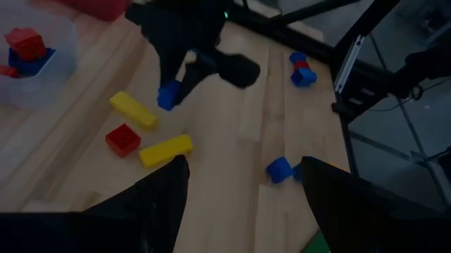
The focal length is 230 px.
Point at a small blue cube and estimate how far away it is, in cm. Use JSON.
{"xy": [168, 90], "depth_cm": 31.5}
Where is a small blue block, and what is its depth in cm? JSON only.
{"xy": [279, 171], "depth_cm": 35.7}
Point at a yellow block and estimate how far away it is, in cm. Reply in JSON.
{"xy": [157, 154], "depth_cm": 31.4}
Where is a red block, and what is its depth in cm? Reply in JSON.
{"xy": [122, 139], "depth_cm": 30.1}
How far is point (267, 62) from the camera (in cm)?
56.0
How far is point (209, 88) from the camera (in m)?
0.44
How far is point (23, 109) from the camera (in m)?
0.30
